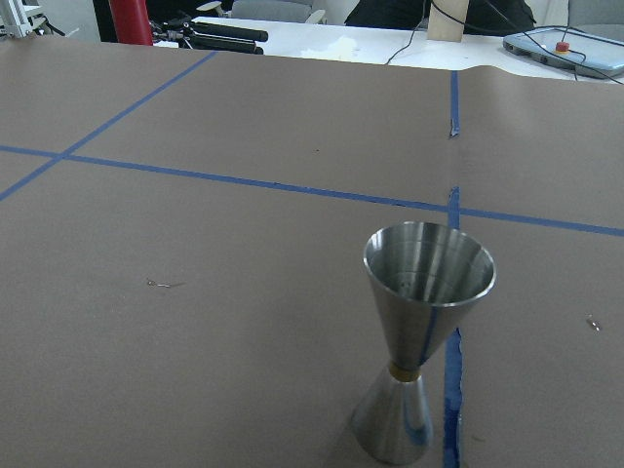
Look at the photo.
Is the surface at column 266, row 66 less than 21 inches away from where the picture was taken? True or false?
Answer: false
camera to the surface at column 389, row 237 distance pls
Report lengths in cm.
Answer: 17.9 centimetres
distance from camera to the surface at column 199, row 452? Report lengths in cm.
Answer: 23.0 centimetres
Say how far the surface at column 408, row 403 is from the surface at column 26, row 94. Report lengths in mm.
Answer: 670 millimetres
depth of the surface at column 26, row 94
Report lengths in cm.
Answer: 63.1 centimetres
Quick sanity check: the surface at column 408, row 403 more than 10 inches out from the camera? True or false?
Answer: false
